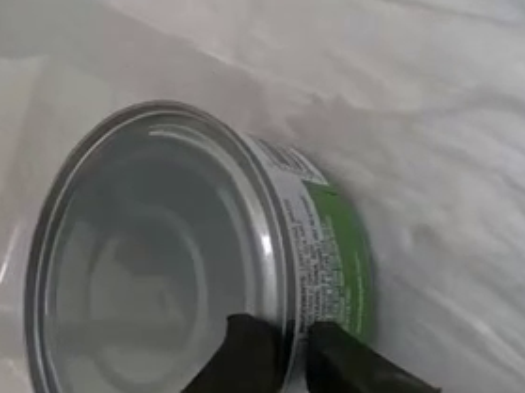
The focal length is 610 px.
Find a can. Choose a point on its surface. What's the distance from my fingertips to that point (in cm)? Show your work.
Where the fingertips would meet: pixel (291, 343), depth ≈ 10.9 cm
Can: pixel (200, 228), depth ≈ 11.2 cm
Forward = object depth − fingertip depth = 11.2 − 10.9 = 0.3 cm
Right of the fingertips ≈ -1.7 cm
Down from the fingertips ≈ -2.1 cm
Total distance = √(forward² + right² + down²) = √(0.3² + (-1.7)² + (-2.1)²) = 2.7 cm
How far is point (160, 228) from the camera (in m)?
0.119
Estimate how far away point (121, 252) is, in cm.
12.6
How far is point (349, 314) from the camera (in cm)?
11.6
